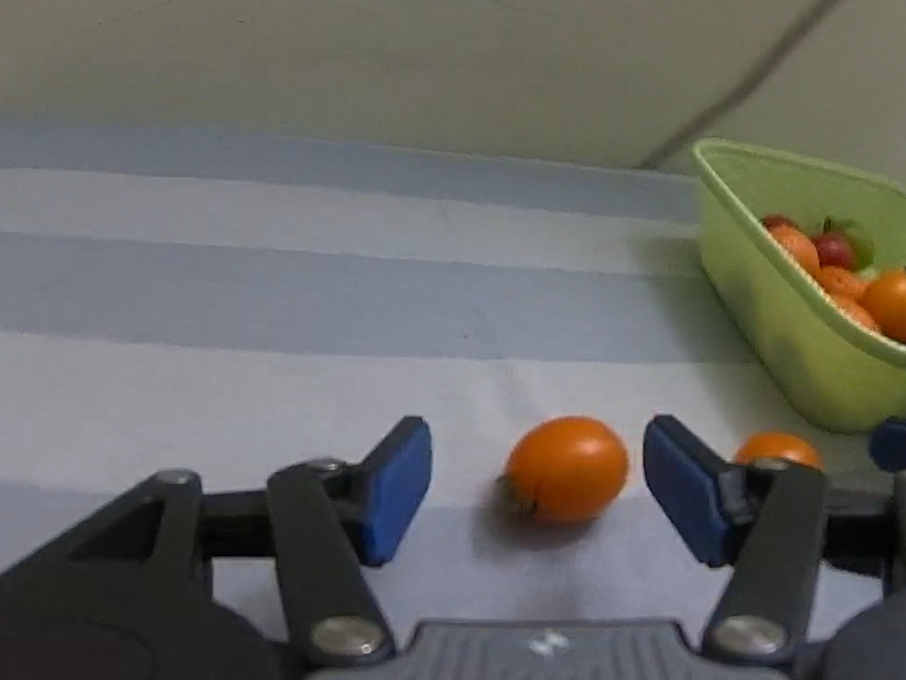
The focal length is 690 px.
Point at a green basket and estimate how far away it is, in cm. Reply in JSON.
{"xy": [844, 378], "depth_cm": 23.1}
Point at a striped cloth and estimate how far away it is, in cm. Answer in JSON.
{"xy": [35, 320], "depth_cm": 18.6}
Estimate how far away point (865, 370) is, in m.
0.22
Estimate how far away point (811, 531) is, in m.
0.08
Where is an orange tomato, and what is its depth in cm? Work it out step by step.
Position in the image: (569, 465)
Edges: (510, 455), (624, 483)
Apparent size = √((624 - 510)² + (483 - 455)²) = 117 px
Physical size ≈ 3.2 cm
Distance = focal length × physical size / apparent size = 690 × 3.2 / 117 = 18.9 cm
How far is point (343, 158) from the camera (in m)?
0.35
